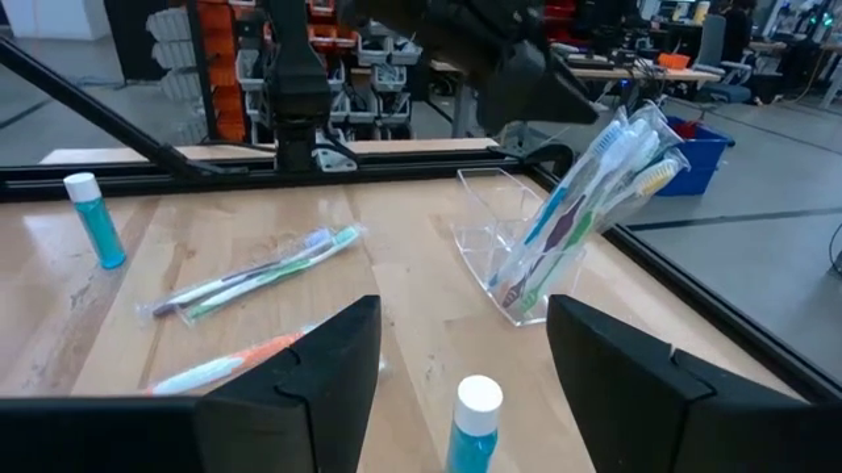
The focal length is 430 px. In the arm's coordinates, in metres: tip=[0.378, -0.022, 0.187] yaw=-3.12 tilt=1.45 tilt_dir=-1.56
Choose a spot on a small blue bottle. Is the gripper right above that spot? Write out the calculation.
Small blue bottle: at (80, 183)
Going straight down, the gripper lands: below the image
Gap right in the image ≈ -0.311 m
Gap up in the image ≈ 0.266 m
Image right, in the arm's axes = (cos(yaw), sin(yaw)) = (cos(-3.12), sin(-3.12)) = (-1.000, -0.022)
Image up, in the arm's axes = (-sin(yaw), cos(yaw)) = (0.022, -1.000)
Move = gap right × image right + gap up × image up = -0.311 × (-1.000, -0.022) + 0.266 × (0.022, -1.000) = (0.317, -0.259) m
New position = tip + move = (0.378, -0.022) + (0.317, -0.259) = (0.695, -0.281) m
Length of the move = √(0.317² + (-0.259)²) = 0.409 m
Lined up (within 0.02 m)? 0.409 ≥ 0.02, so no
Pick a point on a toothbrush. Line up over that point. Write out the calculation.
Toothbrush: at (346, 237)
Going straight down, the gripper lands: below the image
Gap right in the image ≈ -0.088 m
Gap up in the image ≈ 0.331 m
Image right, in the arm's axes = (cos(yaw), sin(yaw)) = (cos(-3.12), sin(-3.12)) = (-1.000, -0.022)
Image up, in the arm's axes = (-sin(yaw), cos(yaw)) = (0.022, -1.000)
Move = gap right × image right + gap up × image up = -0.088 × (-1.000, -0.022) + 0.331 × (0.022, -1.000) = (0.095, -0.329) m
New position = tip + move = (0.378, -0.022) + (0.095, -0.329) = (0.473, -0.351) m
Length of the move = √(0.095² + (-0.329)²) = 0.342 m
Lined up already (within 0.02 m)? 0.342 ≥ 0.02, so no
